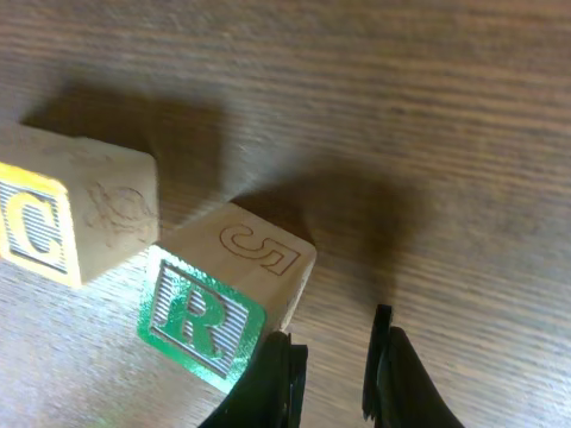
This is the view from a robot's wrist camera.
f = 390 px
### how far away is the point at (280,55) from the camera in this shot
8.9 cm

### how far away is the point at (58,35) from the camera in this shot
11.5 cm

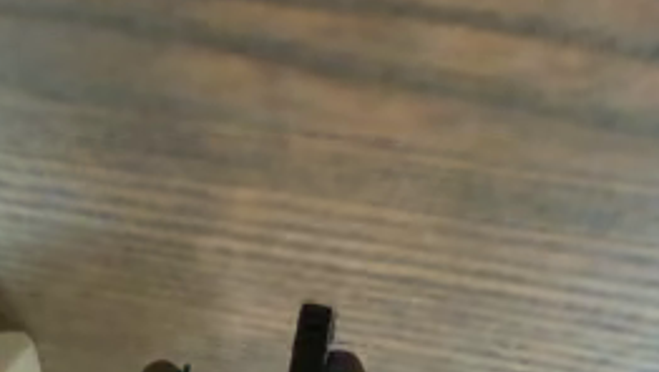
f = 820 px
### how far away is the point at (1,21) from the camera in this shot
11.9 cm

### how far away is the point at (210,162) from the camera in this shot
12.3 cm

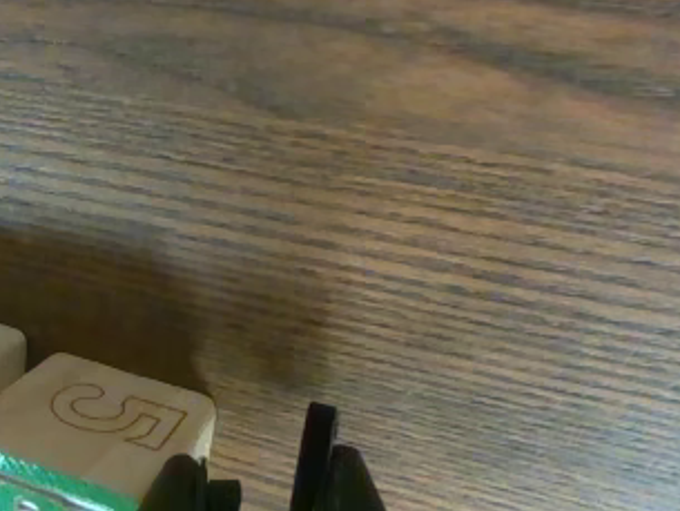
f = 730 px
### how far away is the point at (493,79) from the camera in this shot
9.8 cm

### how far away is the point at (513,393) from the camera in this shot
10.9 cm

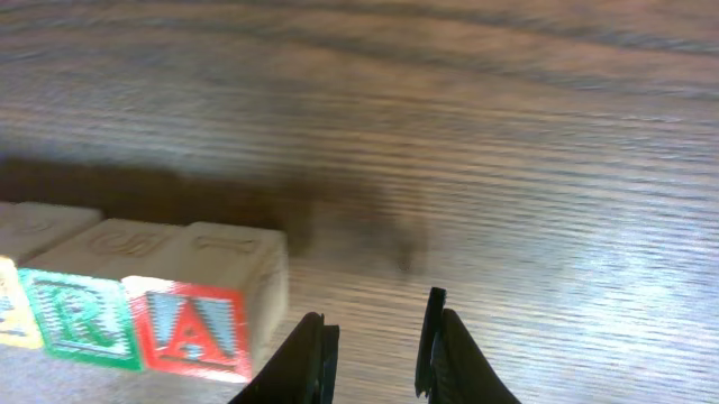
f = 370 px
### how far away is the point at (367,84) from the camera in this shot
9.0 cm

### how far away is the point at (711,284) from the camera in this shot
9.8 cm

